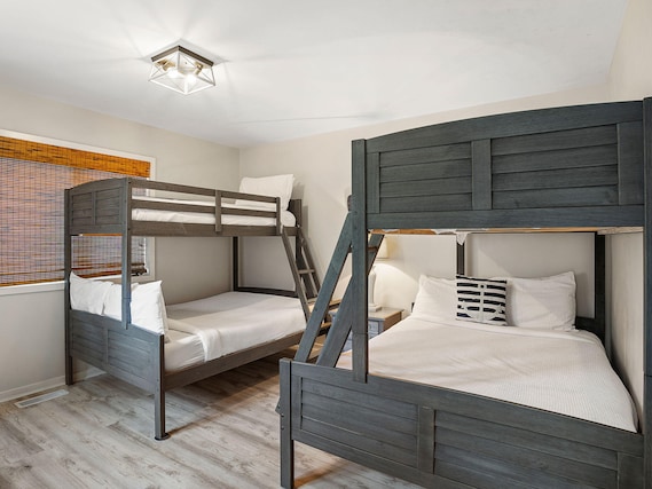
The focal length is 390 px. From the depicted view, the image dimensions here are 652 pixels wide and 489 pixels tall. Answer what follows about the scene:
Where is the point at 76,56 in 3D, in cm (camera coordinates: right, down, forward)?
(-160, -120, 242)

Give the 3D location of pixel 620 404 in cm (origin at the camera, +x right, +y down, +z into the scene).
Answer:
(114, 62, 155)

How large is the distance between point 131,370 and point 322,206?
8.24ft

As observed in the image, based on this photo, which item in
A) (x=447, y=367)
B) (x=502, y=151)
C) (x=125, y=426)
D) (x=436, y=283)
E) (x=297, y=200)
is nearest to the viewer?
(x=502, y=151)

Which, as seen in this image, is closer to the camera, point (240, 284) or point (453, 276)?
point (453, 276)

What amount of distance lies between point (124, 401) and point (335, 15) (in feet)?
10.0

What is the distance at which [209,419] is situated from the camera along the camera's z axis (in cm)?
269

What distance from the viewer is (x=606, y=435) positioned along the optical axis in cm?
129

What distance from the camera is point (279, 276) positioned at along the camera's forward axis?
4.71 metres

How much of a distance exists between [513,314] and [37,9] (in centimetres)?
356

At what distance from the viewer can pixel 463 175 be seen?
1.47 m

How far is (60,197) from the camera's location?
3.29 metres

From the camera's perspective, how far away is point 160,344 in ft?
8.02

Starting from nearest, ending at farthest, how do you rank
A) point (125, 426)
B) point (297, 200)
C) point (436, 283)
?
point (125, 426) < point (436, 283) < point (297, 200)

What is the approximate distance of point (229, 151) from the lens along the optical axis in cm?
486

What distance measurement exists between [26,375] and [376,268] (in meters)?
3.21

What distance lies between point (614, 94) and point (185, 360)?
3374mm

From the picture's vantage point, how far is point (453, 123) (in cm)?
148

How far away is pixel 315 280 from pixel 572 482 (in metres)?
3.21

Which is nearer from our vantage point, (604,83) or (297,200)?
(604,83)

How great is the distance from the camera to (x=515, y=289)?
3.10 m

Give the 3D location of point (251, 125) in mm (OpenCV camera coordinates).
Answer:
(-772, -1229, 3974)
